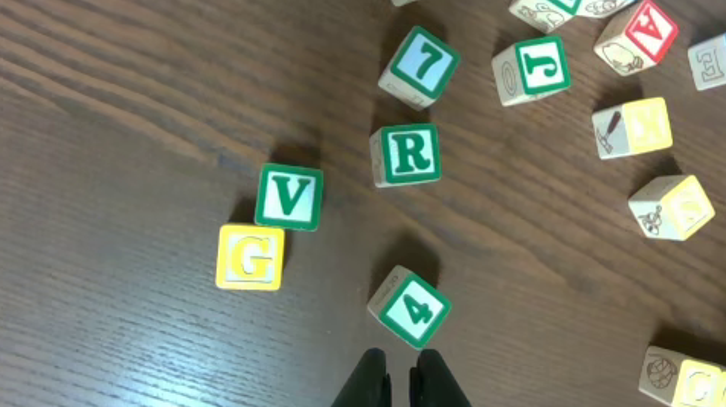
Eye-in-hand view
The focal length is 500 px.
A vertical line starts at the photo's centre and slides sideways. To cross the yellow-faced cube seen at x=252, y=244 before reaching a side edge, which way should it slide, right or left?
left

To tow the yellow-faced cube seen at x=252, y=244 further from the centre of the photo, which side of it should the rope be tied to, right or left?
left

